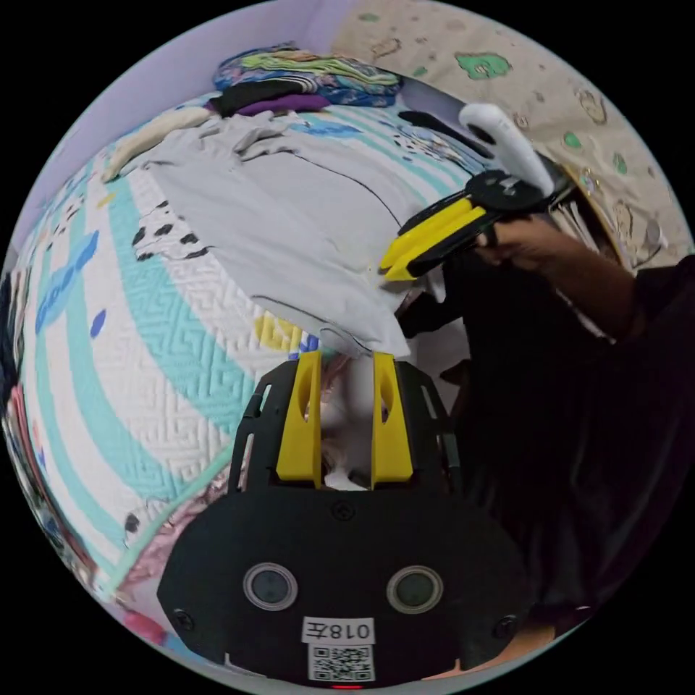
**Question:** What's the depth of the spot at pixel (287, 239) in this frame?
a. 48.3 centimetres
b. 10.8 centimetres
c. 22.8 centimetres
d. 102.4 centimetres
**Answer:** c

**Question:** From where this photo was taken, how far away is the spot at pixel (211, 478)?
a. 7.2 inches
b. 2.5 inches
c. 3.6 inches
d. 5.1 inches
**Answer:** a

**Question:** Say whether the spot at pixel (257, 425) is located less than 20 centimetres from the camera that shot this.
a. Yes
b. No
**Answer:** a

